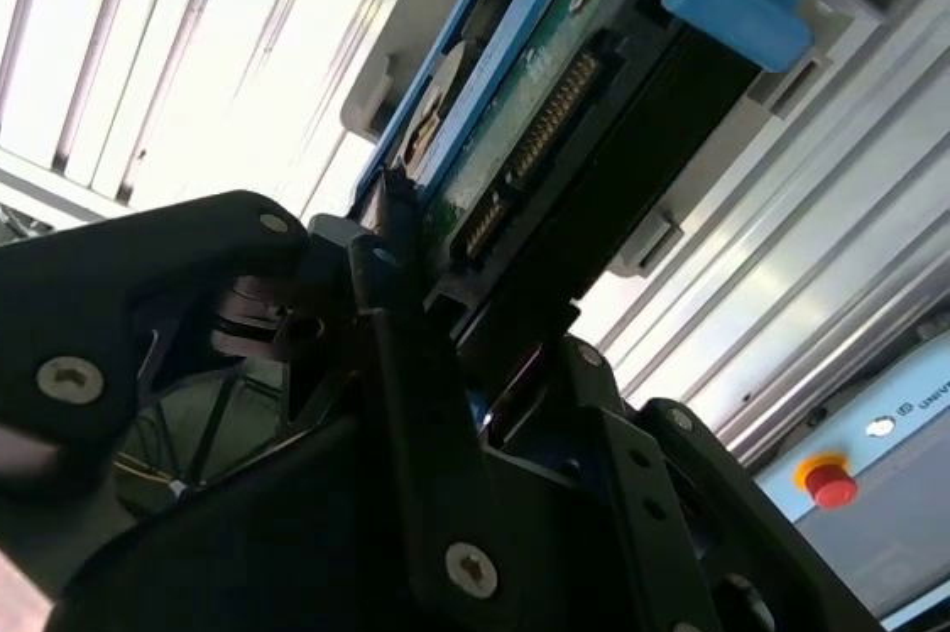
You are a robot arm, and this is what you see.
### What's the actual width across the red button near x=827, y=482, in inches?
Approximately 1.0in.

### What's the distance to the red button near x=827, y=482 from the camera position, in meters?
Looks like 0.436m.

